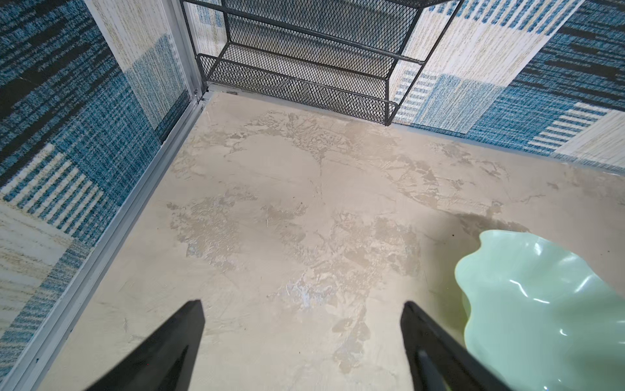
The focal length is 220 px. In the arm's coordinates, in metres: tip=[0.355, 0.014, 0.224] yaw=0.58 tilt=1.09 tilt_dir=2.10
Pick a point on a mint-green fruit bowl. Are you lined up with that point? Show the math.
Mint-green fruit bowl: pixel (545, 327)
Spot straight below the gripper: (280, 343)
Error right in the image ≈ 0.362 m
Error up in the image ≈ 0.016 m
Image right, in the arm's axes = (cos(yaw), sin(yaw)) = (cos(0.58), sin(0.58)) = (0.836, 0.548)
Image up, in the arm's axes = (-sin(yaw), cos(yaw)) = (-0.548, 0.836)
Move = error right · image right + error up · image up = 0.362 · (0.836, 0.548) + 0.016 · (-0.548, 0.836) = (0.294, 0.212) m
Target = tip + move = (0.355, 0.014) + (0.294, 0.212) = (0.649, 0.226) m
Length of the move = √(0.294² + 0.212²) = 0.362 m
Lined up (within 0.02 m)? 0.362 ≥ 0.02, so no
